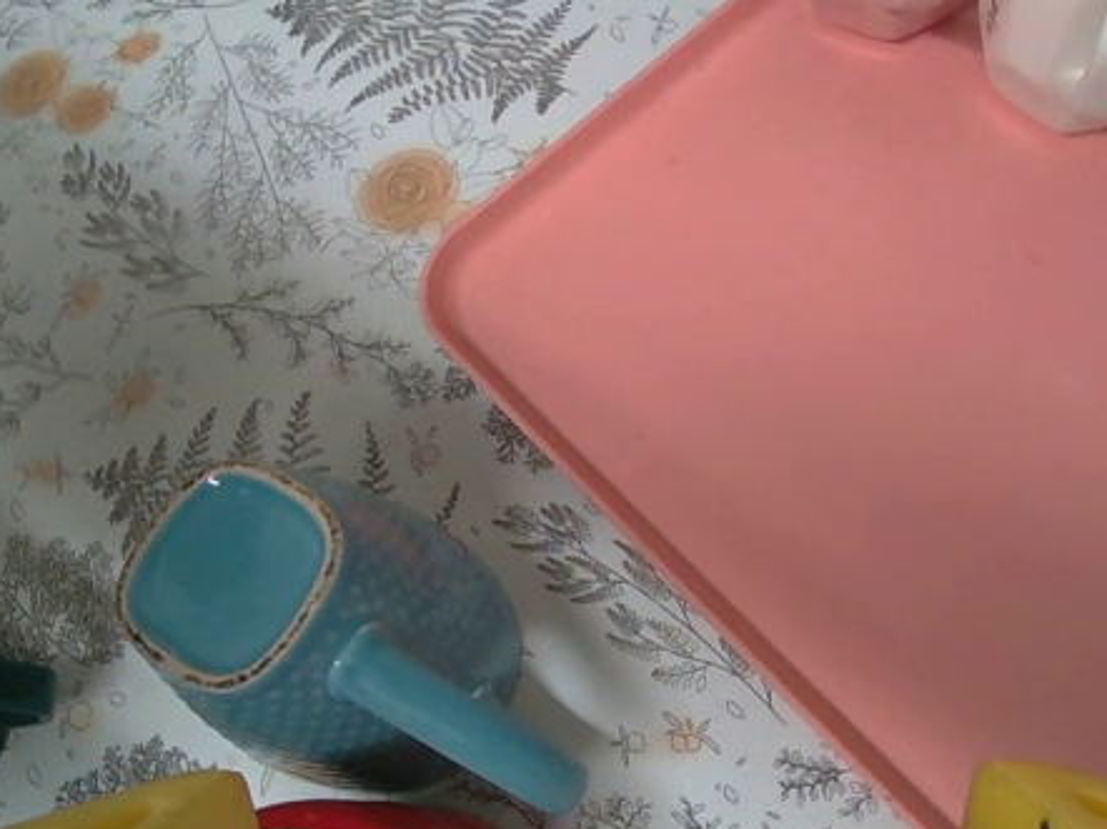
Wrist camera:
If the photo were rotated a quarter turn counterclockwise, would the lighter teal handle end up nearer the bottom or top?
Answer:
Bottom
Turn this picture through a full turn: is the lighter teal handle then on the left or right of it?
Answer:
Left
